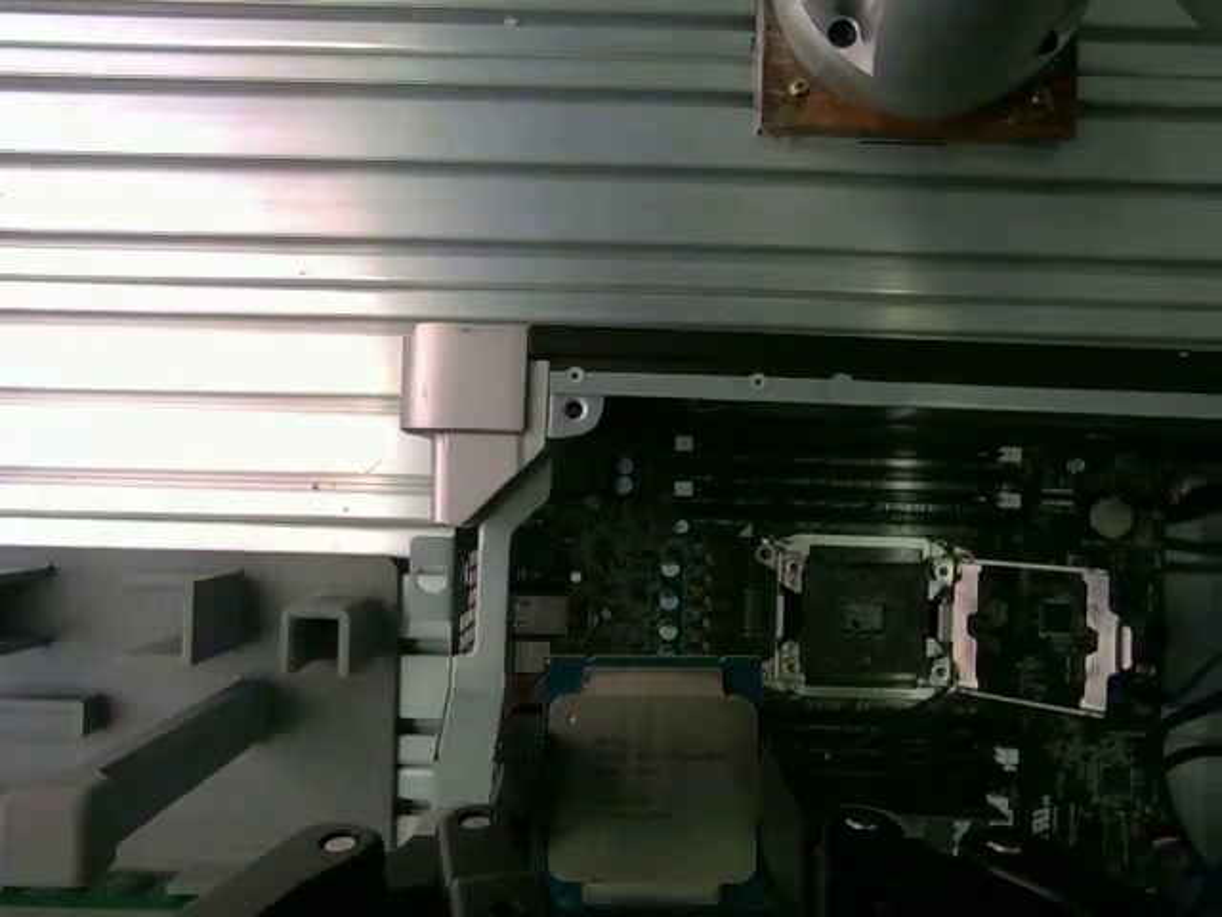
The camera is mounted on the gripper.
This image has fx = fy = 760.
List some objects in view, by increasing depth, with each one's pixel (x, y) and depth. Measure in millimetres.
silver metal dome: [898, 58], 334 mm
black computer motherboard: [652, 530], 353 mm
brown wooden block: [789, 102], 373 mm

